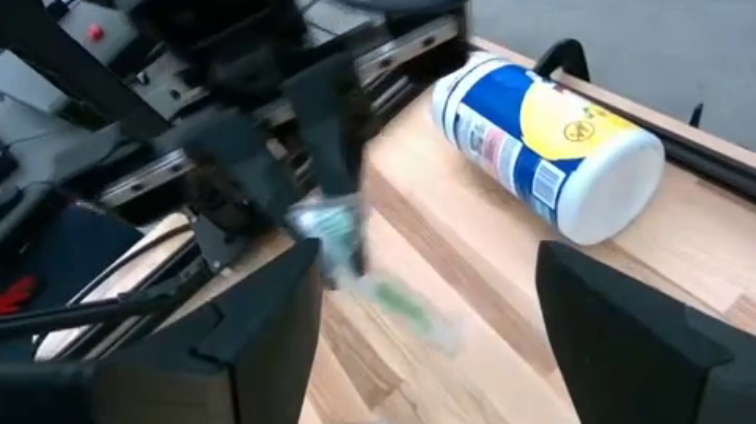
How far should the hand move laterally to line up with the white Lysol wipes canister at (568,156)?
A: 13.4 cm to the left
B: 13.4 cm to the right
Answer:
B
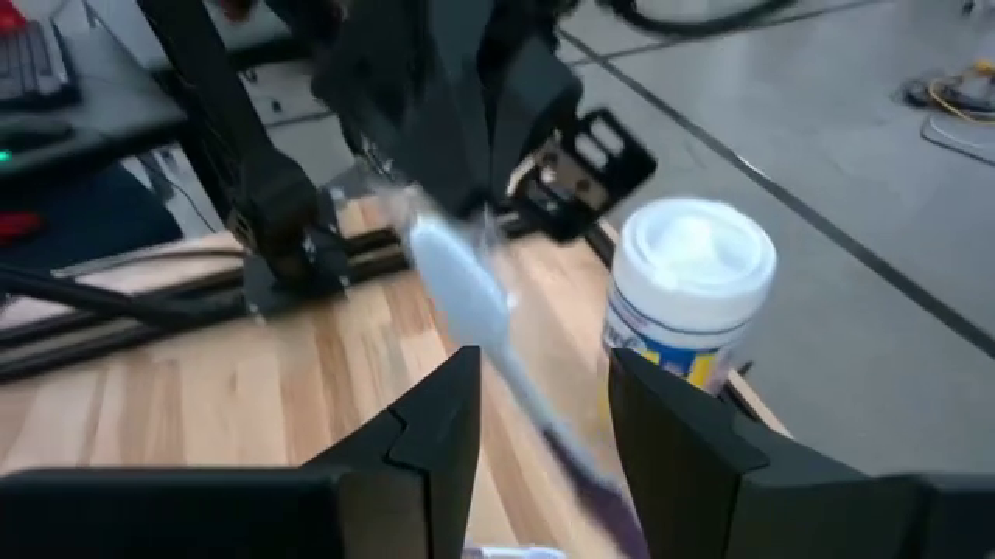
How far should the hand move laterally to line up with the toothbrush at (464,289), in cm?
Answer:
1.9 cm to the left
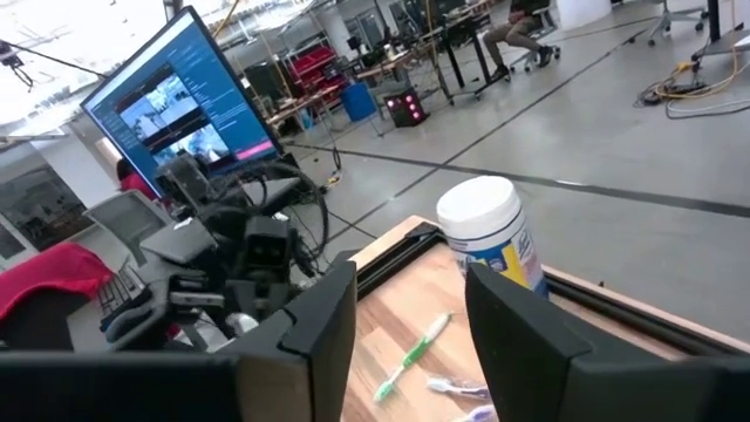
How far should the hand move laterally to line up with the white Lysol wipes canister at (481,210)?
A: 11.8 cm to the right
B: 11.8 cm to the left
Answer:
A
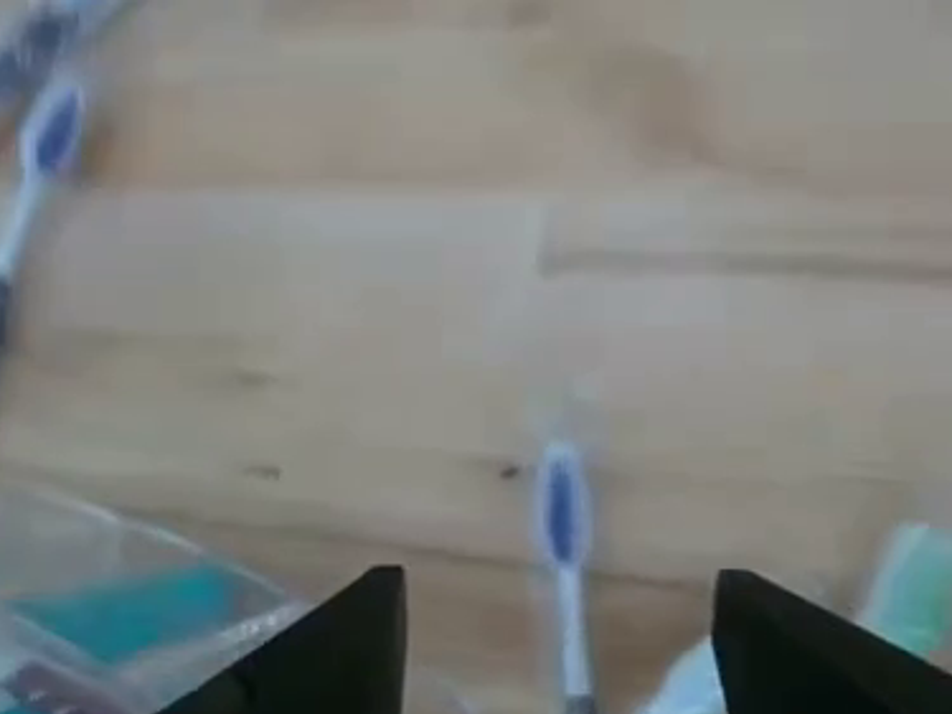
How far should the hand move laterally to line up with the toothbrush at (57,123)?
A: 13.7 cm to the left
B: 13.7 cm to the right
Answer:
A
